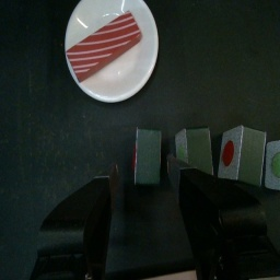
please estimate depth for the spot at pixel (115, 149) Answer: Its depth is about 0.184 m.
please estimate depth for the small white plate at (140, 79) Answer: Its depth is about 0.183 m.
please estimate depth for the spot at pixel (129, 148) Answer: Its depth is about 0.184 m.
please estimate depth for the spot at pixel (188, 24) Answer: Its depth is about 0.195 m.
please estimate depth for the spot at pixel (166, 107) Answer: Its depth is about 0.188 m.
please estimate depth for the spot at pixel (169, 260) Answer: Its depth is about 0.177 m.
